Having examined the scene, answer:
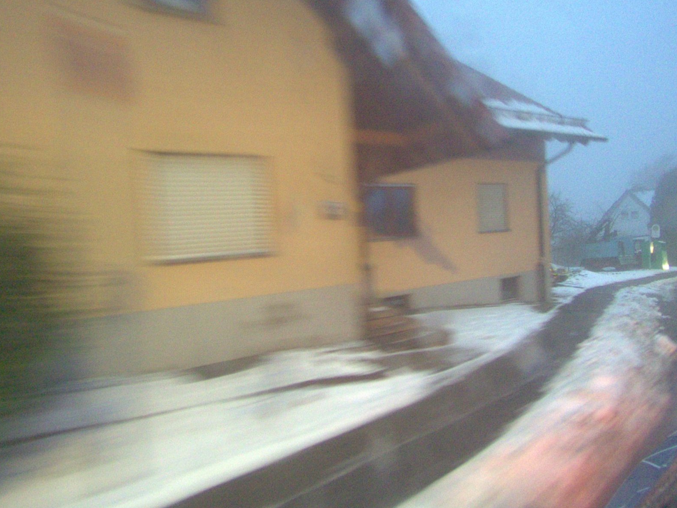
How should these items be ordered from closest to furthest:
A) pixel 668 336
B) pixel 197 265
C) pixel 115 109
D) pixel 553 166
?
pixel 115 109 → pixel 197 265 → pixel 668 336 → pixel 553 166

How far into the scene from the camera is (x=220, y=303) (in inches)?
201

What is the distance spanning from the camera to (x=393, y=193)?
984cm

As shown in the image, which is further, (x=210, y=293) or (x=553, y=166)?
(x=553, y=166)

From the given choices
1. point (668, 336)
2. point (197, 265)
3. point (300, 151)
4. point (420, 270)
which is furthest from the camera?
point (420, 270)

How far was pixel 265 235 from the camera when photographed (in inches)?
216

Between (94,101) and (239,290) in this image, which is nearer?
(94,101)

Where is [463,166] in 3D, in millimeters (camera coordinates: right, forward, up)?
(3117, 10859, 2103)

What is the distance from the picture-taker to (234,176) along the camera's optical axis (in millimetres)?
5269

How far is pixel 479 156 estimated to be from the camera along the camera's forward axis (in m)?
11.2

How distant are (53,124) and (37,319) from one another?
74.9 inches

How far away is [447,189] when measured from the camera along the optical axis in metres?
10.6

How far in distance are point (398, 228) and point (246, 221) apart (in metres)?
5.20

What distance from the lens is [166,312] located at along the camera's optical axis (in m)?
4.76

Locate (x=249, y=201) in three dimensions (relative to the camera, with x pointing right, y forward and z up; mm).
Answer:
(-1138, 5355, 647)

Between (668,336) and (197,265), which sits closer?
(197,265)

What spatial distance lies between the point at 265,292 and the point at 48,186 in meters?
2.64

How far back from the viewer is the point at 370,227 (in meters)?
9.43

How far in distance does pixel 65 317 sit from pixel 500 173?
10.6m

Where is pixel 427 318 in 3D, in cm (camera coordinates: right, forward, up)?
(177, 868, -125)

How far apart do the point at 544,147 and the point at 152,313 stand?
38.5 feet

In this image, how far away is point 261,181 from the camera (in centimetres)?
543

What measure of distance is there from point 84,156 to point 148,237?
1.03 m
